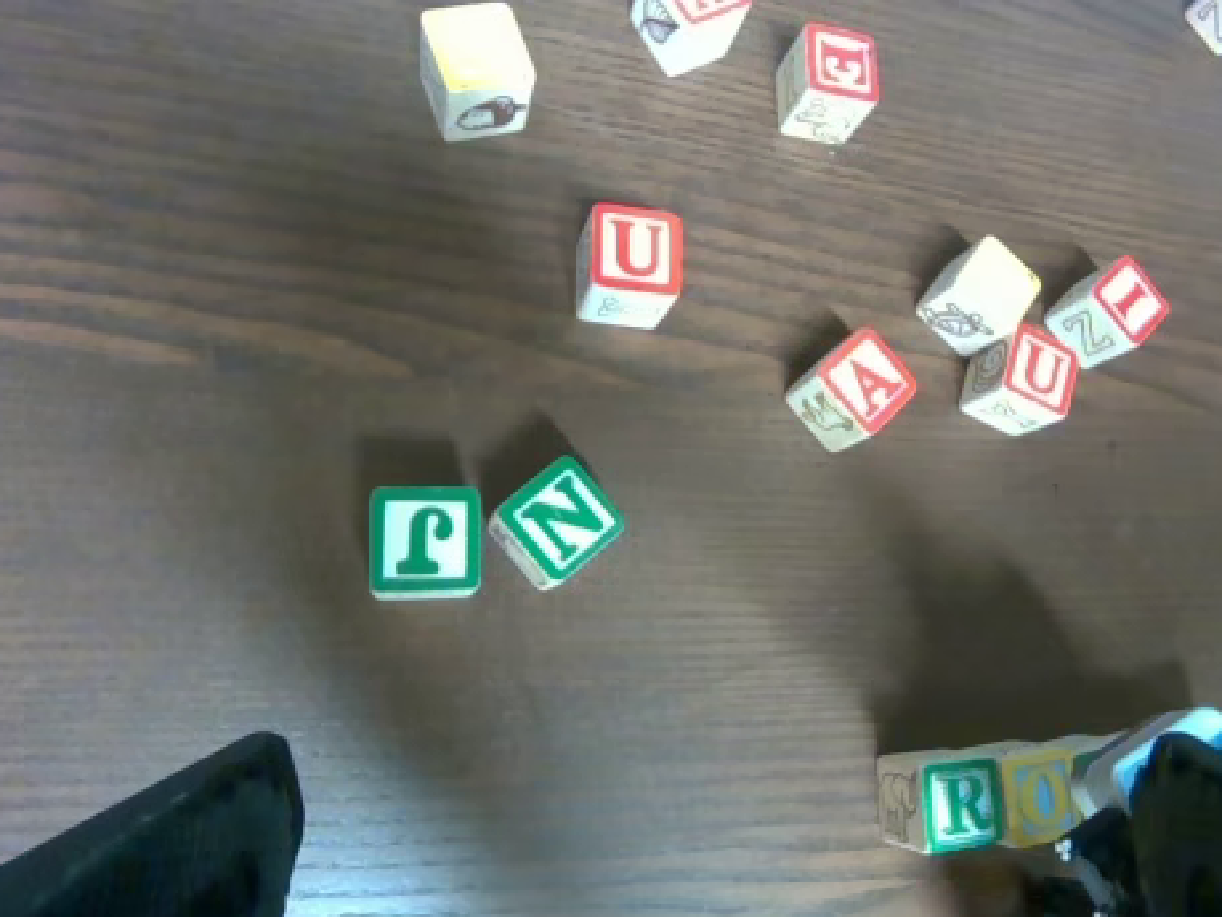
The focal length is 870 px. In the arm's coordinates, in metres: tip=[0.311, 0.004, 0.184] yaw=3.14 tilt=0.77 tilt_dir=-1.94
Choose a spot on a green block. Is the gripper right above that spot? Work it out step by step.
Green block: at (423, 519)
Where the gripper would land: (504, 727)
Offset right in the picture: about -0.030 m
Offset up in the picture: about 0.059 m
Picture right, in the arm's axes = (cos(yaw), sin(yaw)) = (cos(3.14), sin(3.14)) = (-1.000, 0.002)
Picture up, in the arm's axes = (-sin(yaw), cos(yaw)) = (-0.002, -1.000)
Move = offset right * picture right + offset up * picture up = -0.030 * (-1.000, 0.002) + 0.059 * (-0.002, -1.000) = (0.030, -0.059) m
Target = tip + move = (0.311, 0.004) + (0.030, -0.059) = (0.341, -0.055) m
Distance to move = sqrt(0.030^2 + (-0.059)^2) = 0.066 m
Lined up (within 0.02 m)? 0.066 >= 0.02, so no
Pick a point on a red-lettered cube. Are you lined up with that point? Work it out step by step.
Red-lettered cube: at (630, 253)
Where the gripper would land: (504, 727)
Offset right in the picture: about 0.027 m
Offset up in the picture: about 0.152 m
Picture right, in the arm's axes = (cos(yaw), sin(yaw)) = (cos(3.14), sin(3.14)) = (-1.000, 0.002)
Picture up, in the arm's axes = (-sin(yaw), cos(yaw)) = (-0.002, -1.000)
Move = offset right * picture right + offset up * picture up = 0.027 * (-1.000, 0.002) + 0.152 * (-0.002, -1.000) = (-0.027, -0.152) m
Target = tip + move = (0.311, 0.004) + (-0.027, -0.152) = (0.284, -0.148) m
Distance to move = sqrt((-0.027)^2 + (-0.152)^2) = 0.154 m
Lined up (within 0.02 m)? 0.154 >= 0.02, so no
